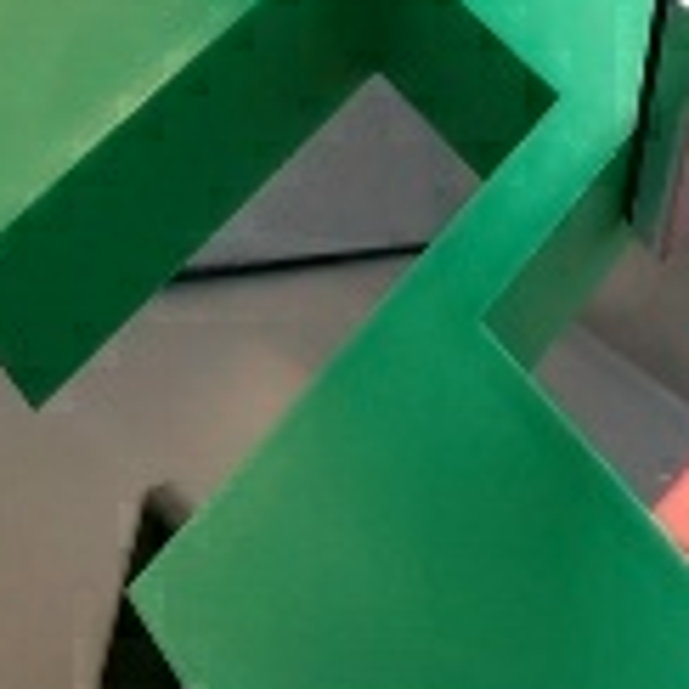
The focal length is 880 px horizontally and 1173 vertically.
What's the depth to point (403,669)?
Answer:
About 9.0 centimetres from the camera.
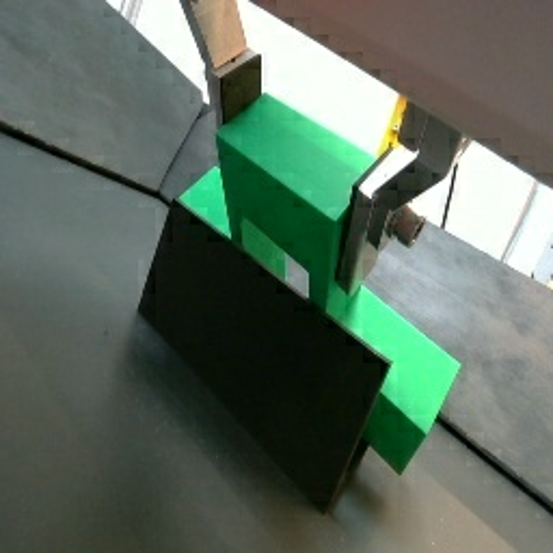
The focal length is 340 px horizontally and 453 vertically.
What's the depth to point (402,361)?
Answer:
About 14.8 centimetres from the camera.
